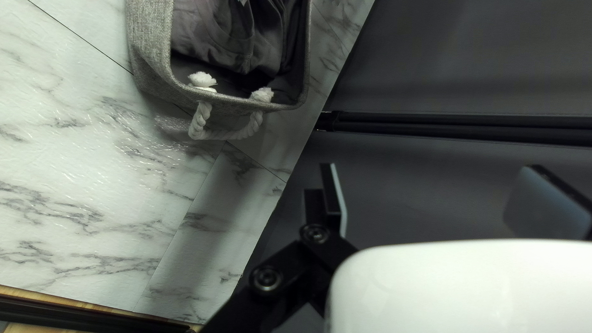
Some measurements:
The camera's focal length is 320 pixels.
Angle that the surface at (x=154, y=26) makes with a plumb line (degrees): 18°
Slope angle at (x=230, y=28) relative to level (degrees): 15°
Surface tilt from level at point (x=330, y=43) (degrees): 0°
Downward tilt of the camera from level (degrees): 46°
